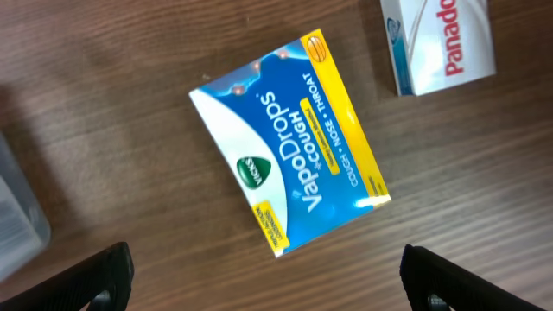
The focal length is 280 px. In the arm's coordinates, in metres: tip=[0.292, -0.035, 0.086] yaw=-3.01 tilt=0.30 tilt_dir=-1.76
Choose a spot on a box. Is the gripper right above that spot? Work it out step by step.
Box: at (275, 108)
Going straight down, the gripper lands at: (262, 197)
Gap right in the picture ≈ 0.007 m
Gap up in the picture ≈ 0.052 m
Picture right, in the arm's axes = (cos(yaw), sin(yaw)) = (cos(-3.01), sin(-3.01)) = (-0.991, -0.131)
Picture up, in the arm's axes = (-sin(yaw), cos(yaw)) = (0.131, -0.991)
Move = gap right × picture right + gap up × picture up = 0.007 × (-0.991, -0.131) + 0.052 × (0.131, -0.991) = (0.000, -0.052) m
Goal = tip + move = (0.292, -0.035) + (0.000, -0.052) = (0.292, -0.087) m
Length of the move = √(0.000² + (-0.052)²) = 0.052 m
Lined up (within 0.02 m)? 0.052 ≥ 0.02, so no
